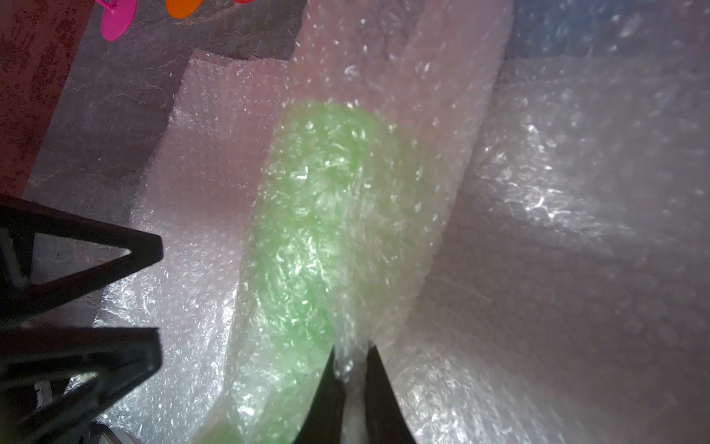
The spot at pixel (196, 245) has a depth from the camera of 20.7cm.
Of the spot at pixel (372, 400) and the spot at pixel (79, 165), the camera is farther from the spot at pixel (79, 165).
The range from the camera to the spot at pixel (198, 327) is 19.5cm.
Comparing the spot at pixel (205, 51) and the spot at pixel (601, 357), the more distant object is the spot at pixel (205, 51).
A string stretched from the spot at pixel (196, 245) to the spot at pixel (372, 400) would measure 19.5cm.
The photo places the spot at pixel (436, 396) at a depth of 14.3cm.
As the crow flies, the spot at pixel (205, 51) to the spot at pixel (601, 357) is 40.5cm.
